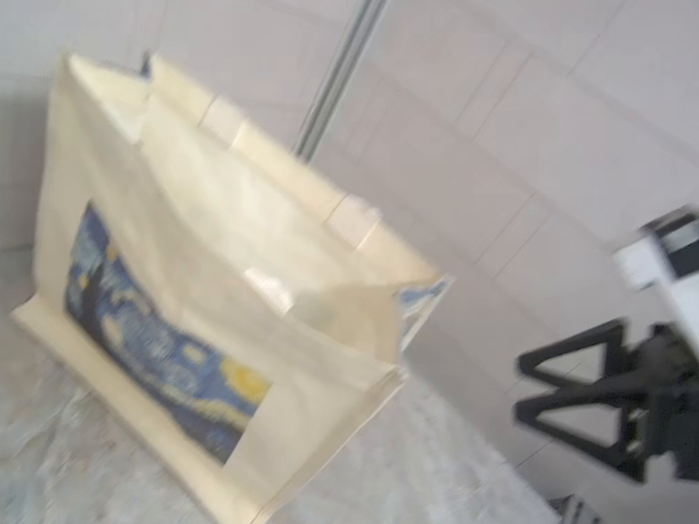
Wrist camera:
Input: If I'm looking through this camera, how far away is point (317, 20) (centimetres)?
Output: 73.8
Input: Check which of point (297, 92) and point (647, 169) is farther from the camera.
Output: point (297, 92)
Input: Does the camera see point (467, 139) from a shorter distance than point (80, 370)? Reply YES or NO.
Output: NO
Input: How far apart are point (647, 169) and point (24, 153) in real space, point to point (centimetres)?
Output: 76.1
